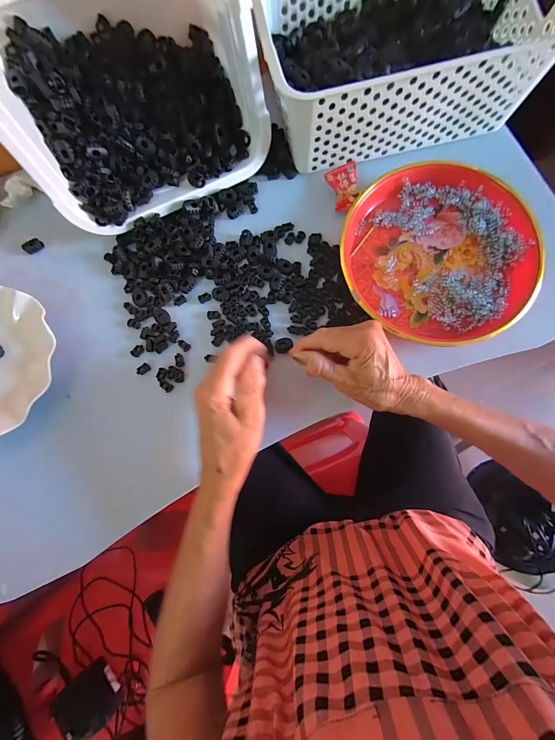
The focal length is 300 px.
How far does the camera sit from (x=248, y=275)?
366 mm

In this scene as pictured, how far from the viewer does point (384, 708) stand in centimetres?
17.7

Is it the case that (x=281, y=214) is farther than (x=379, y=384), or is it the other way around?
(x=281, y=214)

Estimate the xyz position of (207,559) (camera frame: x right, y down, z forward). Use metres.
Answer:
(-0.064, 0.174, 0.280)

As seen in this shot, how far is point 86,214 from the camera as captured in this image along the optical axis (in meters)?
0.34

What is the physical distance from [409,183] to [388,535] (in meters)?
0.43

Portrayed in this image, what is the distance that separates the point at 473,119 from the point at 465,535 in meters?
0.52

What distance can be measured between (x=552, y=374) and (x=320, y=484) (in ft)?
5.11

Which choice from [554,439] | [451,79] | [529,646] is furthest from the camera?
[451,79]

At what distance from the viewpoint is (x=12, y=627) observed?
0.64 m

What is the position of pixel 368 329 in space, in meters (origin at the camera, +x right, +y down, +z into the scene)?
(0.082, -0.036, 0.270)

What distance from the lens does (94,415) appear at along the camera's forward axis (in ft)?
1.16

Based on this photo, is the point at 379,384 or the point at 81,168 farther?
the point at 81,168

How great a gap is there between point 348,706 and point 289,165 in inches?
20.47

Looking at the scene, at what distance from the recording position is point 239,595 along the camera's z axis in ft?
1.30

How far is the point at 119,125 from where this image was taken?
340 mm

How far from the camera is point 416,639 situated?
216mm

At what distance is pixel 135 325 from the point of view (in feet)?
1.18

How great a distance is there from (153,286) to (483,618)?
1.417ft

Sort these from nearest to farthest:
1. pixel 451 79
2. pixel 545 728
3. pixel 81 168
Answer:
pixel 545 728 < pixel 451 79 < pixel 81 168

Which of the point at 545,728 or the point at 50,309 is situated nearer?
the point at 545,728

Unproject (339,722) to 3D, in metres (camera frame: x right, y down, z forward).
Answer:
(0.038, 0.211, 0.182)

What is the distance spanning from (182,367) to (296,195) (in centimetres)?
26.5
